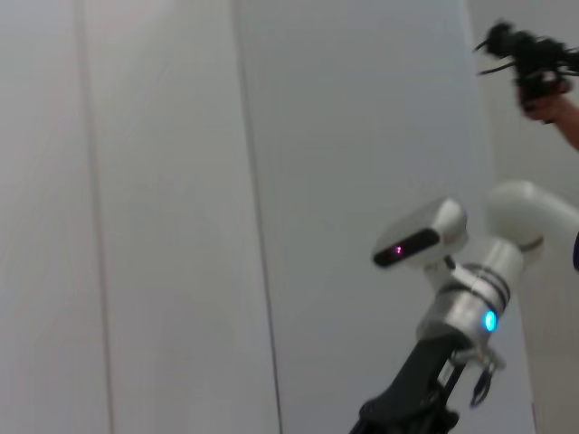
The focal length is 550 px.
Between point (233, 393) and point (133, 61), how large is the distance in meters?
0.477

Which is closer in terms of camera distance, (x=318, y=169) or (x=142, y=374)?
(x=142, y=374)

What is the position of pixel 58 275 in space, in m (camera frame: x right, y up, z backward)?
(-0.213, -0.053, -0.526)

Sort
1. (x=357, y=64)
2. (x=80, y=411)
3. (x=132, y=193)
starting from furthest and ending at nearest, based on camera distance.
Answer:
(x=357, y=64), (x=132, y=193), (x=80, y=411)

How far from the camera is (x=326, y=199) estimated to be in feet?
3.080

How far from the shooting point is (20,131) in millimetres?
521

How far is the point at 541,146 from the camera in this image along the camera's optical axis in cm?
180.6

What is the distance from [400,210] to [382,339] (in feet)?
0.687

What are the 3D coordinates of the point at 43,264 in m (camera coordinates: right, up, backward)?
(-0.221, -0.041, -0.513)

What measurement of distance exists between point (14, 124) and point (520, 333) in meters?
0.717

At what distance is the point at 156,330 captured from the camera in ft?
2.133

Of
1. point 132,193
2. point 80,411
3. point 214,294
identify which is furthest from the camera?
point 214,294

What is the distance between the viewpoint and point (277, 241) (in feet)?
3.135

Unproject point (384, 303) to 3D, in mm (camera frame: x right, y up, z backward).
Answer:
(162, -134, -883)

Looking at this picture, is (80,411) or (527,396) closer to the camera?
(80,411)

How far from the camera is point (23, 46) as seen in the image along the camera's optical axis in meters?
0.548

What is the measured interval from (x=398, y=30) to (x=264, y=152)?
1.010ft

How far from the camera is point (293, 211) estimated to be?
37.58 inches

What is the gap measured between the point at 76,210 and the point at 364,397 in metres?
0.540

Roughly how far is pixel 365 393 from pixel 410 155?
0.390m

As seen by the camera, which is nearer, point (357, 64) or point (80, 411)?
point (80, 411)

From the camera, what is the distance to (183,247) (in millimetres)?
740

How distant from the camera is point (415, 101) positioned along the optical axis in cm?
91.5
